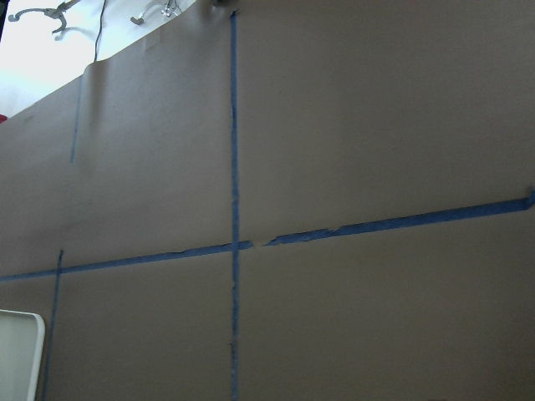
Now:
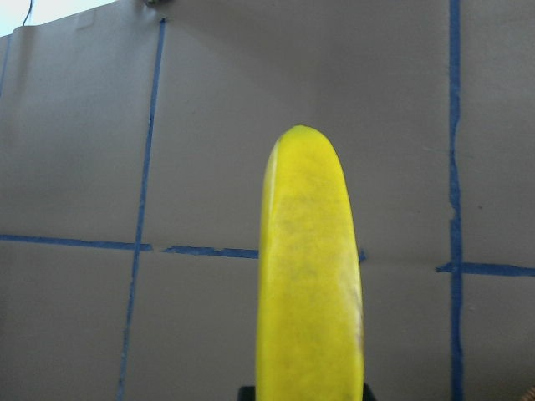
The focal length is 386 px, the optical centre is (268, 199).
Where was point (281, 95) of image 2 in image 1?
[380, 46]
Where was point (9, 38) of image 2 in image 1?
[81, 77]
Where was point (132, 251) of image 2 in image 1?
[230, 252]
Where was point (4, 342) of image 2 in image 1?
[97, 379]
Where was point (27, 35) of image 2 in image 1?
[97, 70]
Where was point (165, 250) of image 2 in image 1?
[268, 243]
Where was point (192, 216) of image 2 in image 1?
[295, 200]
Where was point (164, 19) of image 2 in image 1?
[234, 12]
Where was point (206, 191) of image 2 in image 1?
[308, 169]
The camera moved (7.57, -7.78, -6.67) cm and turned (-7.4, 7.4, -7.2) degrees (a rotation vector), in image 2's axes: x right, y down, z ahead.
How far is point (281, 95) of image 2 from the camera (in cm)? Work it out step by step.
Same point in image 1: (380, 46)
Lens distortion: small
Without the rotation = (380, 46) rotated by (7.4, -7.4, 7.2) degrees = (354, 4)
Disparity in y = 4 - 95 = -91 px
Pixels from centre = 4 - 199 = -195 px
Depth = (focal length × move down - pixels from centre × move ahead) / disparity = (386 × (-7.78) - (-195) × (-6.67)) / (-91) = (-3003.08 - 1300.65) / (-91) = -4303.73 / (-91) = 47.3 cm
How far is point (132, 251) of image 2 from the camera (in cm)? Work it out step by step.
Same point in image 1: (230, 252)
Lens distortion: small
Without the rotation = (230, 252) rotated by (7.4, -7.4, 7.2) degrees = (176, 194)
Disparity in y = 194 - 251 = -57 px
Pixels from centre = 194 - 199 = -5 px
Depth = (focal length × move down - pixels from centre × move ahead) / disparity = (386 × (-7.78) - (-5) × (-6.67)) / (-57) = (-3003.08 - 33.35) / (-57) = -3036.43 / (-57) = 53.3 cm
